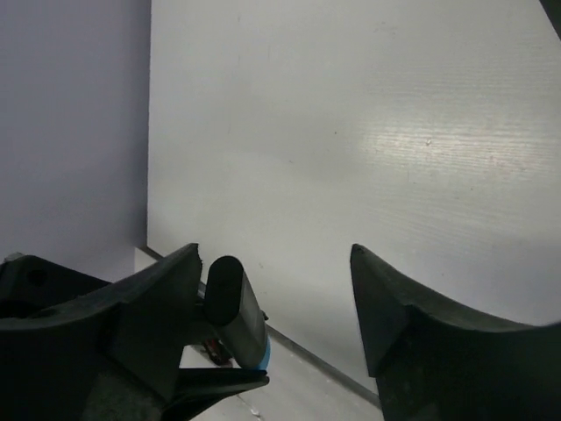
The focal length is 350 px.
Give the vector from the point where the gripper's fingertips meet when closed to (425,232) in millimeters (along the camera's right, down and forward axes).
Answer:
(136, 5, 177)

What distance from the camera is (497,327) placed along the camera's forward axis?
0.206ft

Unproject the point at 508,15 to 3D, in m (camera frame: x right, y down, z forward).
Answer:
(0.174, -0.151, 0.268)

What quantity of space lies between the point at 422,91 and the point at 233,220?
0.331 meters

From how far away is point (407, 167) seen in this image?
1.098ft

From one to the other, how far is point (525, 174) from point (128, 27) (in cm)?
77.0

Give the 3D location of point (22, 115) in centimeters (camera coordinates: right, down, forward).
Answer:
(-48.6, -16.9, 62.2)

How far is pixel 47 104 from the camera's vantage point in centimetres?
64.5

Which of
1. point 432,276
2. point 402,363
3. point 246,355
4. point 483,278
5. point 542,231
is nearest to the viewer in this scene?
point 402,363

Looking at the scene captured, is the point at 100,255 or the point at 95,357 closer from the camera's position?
the point at 95,357

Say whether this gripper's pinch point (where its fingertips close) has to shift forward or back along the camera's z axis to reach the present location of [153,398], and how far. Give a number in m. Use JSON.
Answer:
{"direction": "back", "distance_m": 0.042}

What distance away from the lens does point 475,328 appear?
0.202 ft

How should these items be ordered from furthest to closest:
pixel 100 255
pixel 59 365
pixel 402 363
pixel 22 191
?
pixel 100 255
pixel 22 191
pixel 402 363
pixel 59 365

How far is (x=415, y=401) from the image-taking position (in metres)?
0.082

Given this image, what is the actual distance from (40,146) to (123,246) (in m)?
0.268

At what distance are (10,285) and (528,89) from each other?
0.349 meters

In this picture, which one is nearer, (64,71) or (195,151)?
(195,151)

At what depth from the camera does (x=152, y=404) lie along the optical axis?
0.348ft

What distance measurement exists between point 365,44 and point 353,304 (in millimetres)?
283

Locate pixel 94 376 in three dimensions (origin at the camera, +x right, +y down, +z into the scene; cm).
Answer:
(-4.2, 3.7, 7.4)

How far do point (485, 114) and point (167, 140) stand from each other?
563 mm

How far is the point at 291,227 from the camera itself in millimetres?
451

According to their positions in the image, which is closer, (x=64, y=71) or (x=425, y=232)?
(x=425, y=232)

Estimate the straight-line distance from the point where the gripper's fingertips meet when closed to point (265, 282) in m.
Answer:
0.361

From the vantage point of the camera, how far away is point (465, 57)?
0.292 m

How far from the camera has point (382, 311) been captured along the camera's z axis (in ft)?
0.364

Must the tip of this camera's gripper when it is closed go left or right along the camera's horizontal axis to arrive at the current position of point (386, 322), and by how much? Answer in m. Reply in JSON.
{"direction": "right", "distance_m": 0.036}
